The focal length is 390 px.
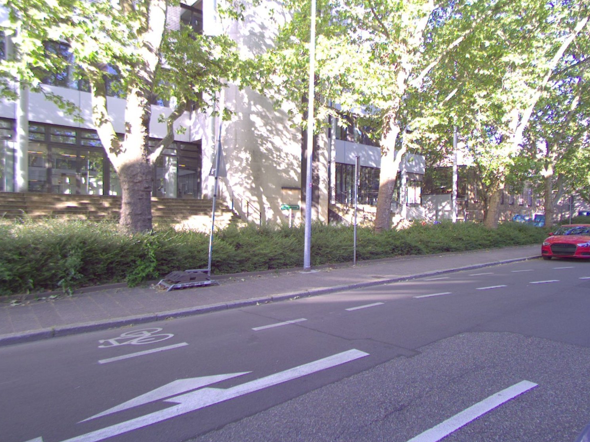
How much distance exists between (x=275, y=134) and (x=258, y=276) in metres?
11.9

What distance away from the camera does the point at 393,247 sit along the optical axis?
13820mm

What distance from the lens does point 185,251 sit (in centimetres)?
861

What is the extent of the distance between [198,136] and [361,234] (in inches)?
477

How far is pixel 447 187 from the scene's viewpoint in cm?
4966

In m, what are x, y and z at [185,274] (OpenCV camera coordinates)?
(-2.19, 1.03, 7.90)

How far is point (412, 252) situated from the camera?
14221mm

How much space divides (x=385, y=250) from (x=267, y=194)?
27.0 feet

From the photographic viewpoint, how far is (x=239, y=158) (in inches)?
750

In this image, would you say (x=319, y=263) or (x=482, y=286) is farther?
(x=319, y=263)

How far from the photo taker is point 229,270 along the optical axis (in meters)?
9.40

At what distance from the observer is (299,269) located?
10576mm

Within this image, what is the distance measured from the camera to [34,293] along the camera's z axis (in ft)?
22.3

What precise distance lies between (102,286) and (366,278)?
5.86 m

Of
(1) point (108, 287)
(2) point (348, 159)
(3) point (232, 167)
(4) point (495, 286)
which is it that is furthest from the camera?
(2) point (348, 159)

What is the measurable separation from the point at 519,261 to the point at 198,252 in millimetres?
11936

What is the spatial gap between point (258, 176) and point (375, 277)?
35.2 feet

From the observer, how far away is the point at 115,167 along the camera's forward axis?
8.59 metres

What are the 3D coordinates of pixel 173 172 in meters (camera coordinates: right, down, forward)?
(-7.02, -2.70, 22.63)

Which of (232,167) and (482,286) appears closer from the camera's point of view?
(482,286)

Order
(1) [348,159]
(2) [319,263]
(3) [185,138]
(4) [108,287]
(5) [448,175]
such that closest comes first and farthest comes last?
(4) [108,287] → (2) [319,263] → (3) [185,138] → (1) [348,159] → (5) [448,175]

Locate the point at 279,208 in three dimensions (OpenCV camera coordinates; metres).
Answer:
(-0.81, -0.63, 20.17)

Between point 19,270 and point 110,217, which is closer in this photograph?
point 19,270
